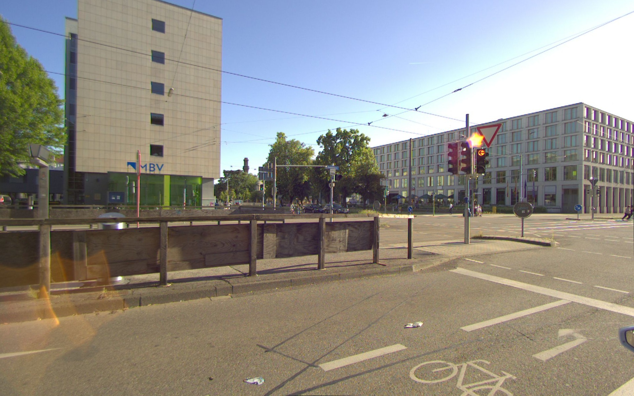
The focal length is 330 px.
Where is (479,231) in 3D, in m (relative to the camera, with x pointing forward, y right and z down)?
(15.98, 7.88, 1.48)

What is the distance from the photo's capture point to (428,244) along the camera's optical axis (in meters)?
10.4

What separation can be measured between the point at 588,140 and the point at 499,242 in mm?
82406

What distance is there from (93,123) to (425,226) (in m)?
33.5

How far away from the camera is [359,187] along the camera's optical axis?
199 ft

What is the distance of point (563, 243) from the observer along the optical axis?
37.7 feet

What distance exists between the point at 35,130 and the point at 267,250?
91.7 feet

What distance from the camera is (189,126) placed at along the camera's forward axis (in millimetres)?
37437

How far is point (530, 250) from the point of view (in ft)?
32.3

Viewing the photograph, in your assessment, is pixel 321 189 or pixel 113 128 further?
pixel 321 189

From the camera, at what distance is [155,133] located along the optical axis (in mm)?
35699

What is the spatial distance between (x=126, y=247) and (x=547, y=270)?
326 inches

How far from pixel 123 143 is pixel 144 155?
2.27 metres

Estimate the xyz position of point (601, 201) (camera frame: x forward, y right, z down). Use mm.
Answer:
(75618, 65524, 307)

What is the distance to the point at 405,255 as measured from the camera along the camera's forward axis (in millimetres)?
8159

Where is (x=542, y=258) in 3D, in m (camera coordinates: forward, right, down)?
(8.54, 5.87, 1.47)

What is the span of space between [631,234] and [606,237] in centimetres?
289

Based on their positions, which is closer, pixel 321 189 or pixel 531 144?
pixel 321 189

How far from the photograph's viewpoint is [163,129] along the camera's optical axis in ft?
118

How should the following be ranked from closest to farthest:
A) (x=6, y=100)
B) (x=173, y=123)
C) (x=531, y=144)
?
(x=6, y=100) < (x=173, y=123) < (x=531, y=144)

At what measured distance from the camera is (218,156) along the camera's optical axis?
128ft

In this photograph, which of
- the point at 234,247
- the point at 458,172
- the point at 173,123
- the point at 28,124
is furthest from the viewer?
the point at 173,123

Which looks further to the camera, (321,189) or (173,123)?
(321,189)
